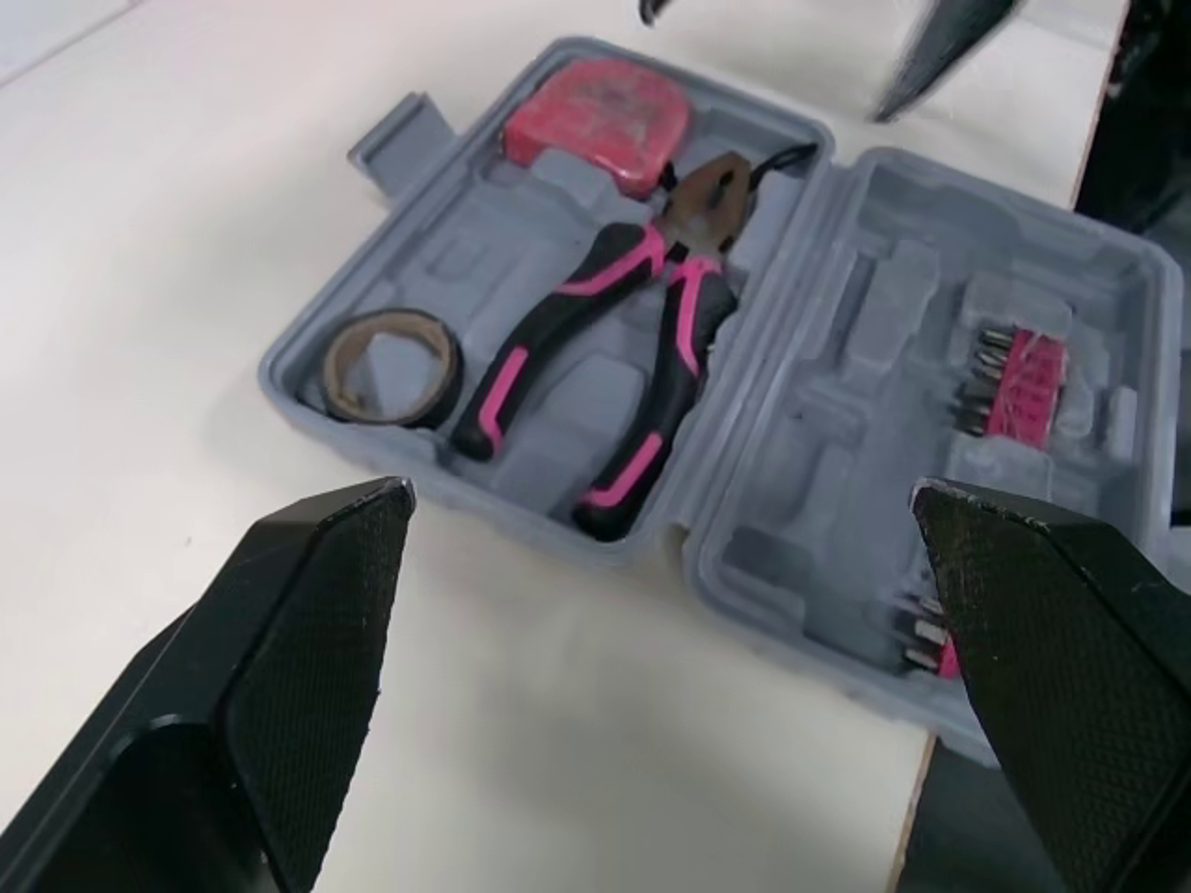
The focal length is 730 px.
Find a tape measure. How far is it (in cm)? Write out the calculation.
Location: (600, 112)
Edges: (526, 99), (680, 142)
Apparent span = sqrt((680 - 526)**2 + (142 - 99)**2) = 160 px
Physical span ~ 6.0 cm
Depth = focal length * physical span / apparent span = 730 * 6.0 / 160 = 27.4 cm
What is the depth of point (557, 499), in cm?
20.6
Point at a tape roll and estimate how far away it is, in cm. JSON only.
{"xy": [389, 363], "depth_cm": 22.2}
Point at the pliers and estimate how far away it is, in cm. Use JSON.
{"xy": [687, 330], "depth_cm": 22.6}
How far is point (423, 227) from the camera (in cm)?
24.9
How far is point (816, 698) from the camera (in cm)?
18.8
